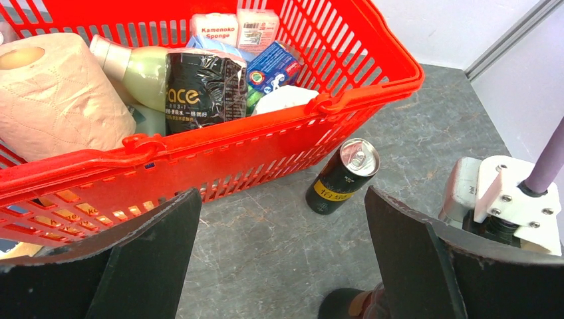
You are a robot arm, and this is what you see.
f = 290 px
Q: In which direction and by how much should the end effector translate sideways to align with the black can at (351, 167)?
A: Right 81 mm.
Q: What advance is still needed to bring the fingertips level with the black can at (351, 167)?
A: 133 mm.
